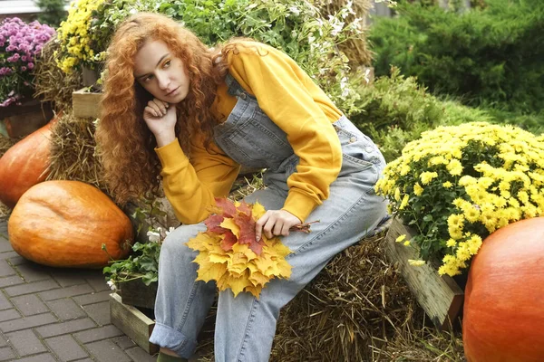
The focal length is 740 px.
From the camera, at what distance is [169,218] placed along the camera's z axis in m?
3.85

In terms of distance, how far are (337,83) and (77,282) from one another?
70.3 inches

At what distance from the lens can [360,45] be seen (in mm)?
5461

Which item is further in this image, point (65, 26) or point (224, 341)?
point (65, 26)

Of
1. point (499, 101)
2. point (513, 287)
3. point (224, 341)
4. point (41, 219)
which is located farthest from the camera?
point (499, 101)

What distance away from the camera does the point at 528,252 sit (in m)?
2.13

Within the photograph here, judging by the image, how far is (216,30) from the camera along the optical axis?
12.0 feet

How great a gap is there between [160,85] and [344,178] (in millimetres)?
775

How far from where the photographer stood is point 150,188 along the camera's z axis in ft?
11.0

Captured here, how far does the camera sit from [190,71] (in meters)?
2.79

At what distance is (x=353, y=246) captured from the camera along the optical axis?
2.90 m

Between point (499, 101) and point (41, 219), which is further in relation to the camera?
point (499, 101)

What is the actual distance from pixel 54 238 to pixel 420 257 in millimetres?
2245

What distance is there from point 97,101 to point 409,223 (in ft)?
7.52

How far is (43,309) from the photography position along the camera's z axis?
12.4ft

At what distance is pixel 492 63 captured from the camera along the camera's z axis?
6.17 m

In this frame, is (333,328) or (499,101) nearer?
(333,328)

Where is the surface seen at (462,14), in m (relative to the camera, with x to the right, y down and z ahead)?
(1.70, -1.48, 6.62)

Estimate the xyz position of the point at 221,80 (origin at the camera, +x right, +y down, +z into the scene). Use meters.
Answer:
(-0.20, -0.39, 2.90)

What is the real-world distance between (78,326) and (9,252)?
1076 millimetres

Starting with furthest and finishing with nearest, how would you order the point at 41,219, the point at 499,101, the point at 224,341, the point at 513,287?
the point at 499,101
the point at 41,219
the point at 224,341
the point at 513,287

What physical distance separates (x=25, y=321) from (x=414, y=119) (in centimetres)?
248

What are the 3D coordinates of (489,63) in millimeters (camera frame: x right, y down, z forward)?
(1790, -968, 6141)
